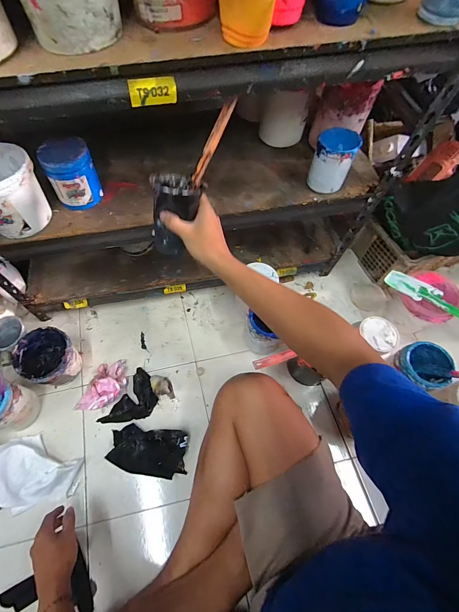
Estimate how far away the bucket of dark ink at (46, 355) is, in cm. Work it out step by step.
Opposite edges: (11, 357), (81, 357)
Real size ≈ 18.1 cm
Size in the image = 81 − 11 = 70 px
Focal length ≈ 290 px
Distance = focal length × real size ÷ size in the image = 290 × 18.1 ÷ 70 = 75.0 cm
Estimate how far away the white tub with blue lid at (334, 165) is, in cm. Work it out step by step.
Opposite edges: (344, 127), (322, 194)
Real size ≈ 13.8 cm
Size in the image = √((344 − 322)² + (194 − 127)²) = 71 px
Distance = focal length × real size ÷ size in the image = 290 × 13.8 ÷ 71 = 56.4 cm
